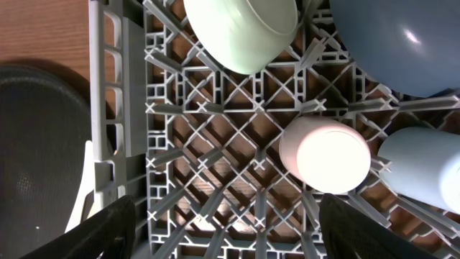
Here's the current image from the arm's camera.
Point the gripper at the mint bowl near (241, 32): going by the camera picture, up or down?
up
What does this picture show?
It shows a grey dish rack holding pastel and blue dishes, with a round black item beside it and dark gripper fingers at the bottom edge.
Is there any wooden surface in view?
Yes, there is a brown wooden surface.
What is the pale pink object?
It is a cup.
